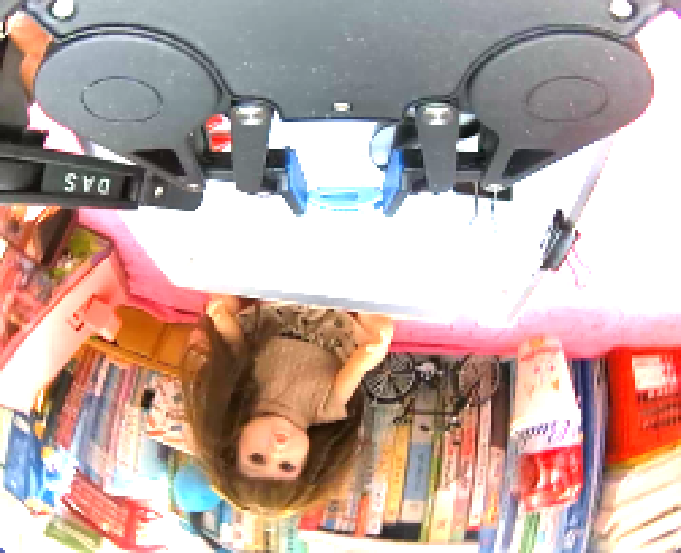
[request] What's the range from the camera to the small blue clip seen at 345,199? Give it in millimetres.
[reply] 136 millimetres
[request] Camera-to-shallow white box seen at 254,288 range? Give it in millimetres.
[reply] 266 millimetres
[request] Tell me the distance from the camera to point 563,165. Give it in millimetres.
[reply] 131 millimetres
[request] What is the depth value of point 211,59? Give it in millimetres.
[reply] 42 millimetres
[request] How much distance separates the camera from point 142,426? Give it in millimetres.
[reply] 370 millimetres
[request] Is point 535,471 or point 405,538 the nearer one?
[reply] point 535,471
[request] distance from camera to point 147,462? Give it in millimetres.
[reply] 354 millimetres
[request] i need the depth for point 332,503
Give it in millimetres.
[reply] 311 millimetres
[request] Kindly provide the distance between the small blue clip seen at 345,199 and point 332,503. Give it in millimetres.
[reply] 343 millimetres
